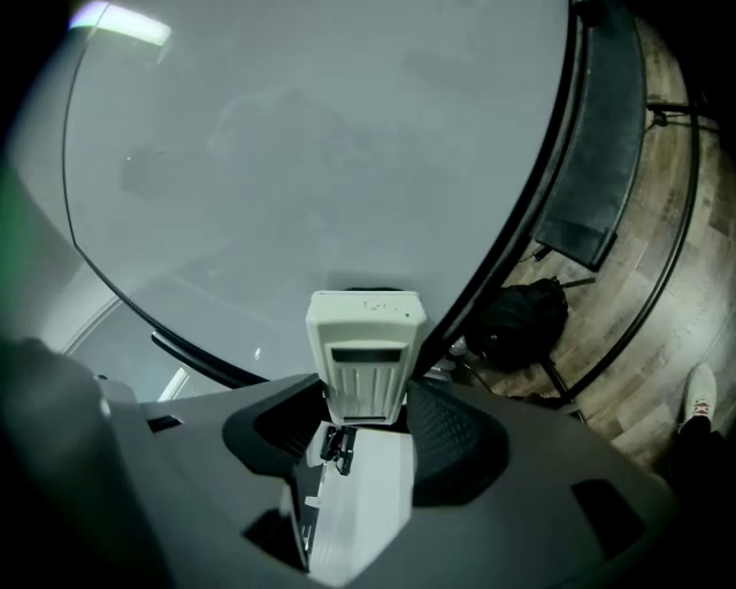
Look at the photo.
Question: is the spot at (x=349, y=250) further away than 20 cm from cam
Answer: no

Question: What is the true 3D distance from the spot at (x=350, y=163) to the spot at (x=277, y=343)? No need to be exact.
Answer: about 13 cm

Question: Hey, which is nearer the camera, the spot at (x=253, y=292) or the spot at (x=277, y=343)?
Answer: the spot at (x=253, y=292)

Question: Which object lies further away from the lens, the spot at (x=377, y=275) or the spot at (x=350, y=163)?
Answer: the spot at (x=377, y=275)

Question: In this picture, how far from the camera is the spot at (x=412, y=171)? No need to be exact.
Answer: about 6 cm

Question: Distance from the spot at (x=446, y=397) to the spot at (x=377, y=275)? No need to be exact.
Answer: about 7 cm

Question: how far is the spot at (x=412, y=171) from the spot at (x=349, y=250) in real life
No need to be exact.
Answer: about 5 cm

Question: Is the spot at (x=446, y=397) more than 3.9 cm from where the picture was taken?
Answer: yes

